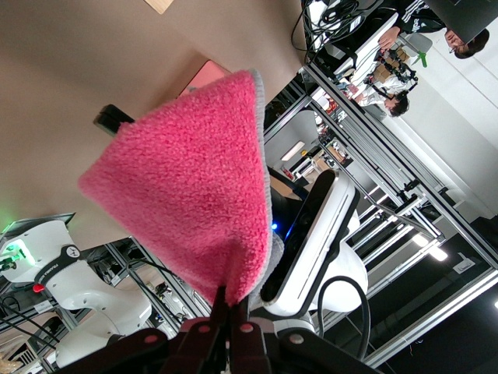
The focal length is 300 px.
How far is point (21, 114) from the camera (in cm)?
51.4
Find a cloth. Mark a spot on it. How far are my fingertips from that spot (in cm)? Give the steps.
Where the fingertips would meet: pixel (232, 304), depth ~ 16.4 cm
Cloth: pixel (180, 177), depth ~ 14.4 cm
Forward = object depth - fingertip depth = 14.4 - 16.4 = -2.0 cm
Right of the fingertips ~ -2.3 cm
Down from the fingertips ~ -6.8 cm
Distance = sqrt(forward**2 + right**2 + down**2) = sqrt((-2.0)**2 + (-2.3)**2 + (-6.8)**2) = 7.5 cm
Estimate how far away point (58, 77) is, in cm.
50.9
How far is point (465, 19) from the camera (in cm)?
77.6
